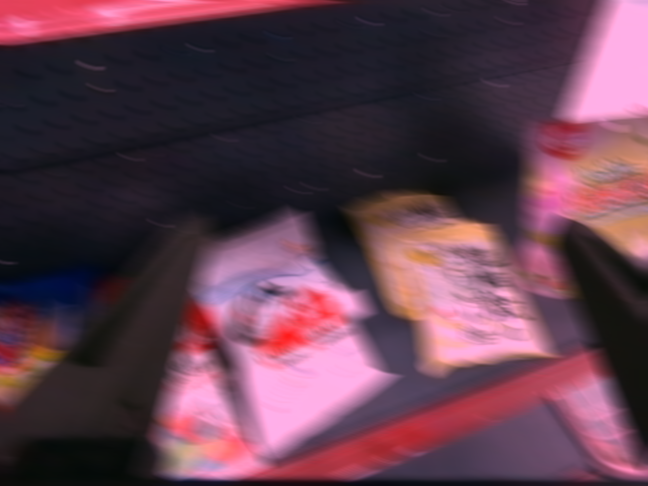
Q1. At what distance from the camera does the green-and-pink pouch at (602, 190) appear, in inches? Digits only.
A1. 16.9

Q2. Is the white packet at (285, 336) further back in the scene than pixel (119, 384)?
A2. yes

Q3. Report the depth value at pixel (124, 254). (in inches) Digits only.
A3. 21.7

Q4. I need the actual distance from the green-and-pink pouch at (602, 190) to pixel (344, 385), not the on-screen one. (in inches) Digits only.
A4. 12.8

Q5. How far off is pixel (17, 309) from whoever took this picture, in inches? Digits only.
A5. 19.1

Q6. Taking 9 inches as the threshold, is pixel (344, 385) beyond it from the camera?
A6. yes

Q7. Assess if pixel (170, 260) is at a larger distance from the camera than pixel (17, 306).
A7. no

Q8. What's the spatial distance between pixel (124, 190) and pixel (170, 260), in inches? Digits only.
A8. 17.2

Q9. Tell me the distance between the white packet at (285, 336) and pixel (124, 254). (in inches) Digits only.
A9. 9.6

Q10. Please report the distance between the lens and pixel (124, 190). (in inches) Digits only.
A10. 19.7

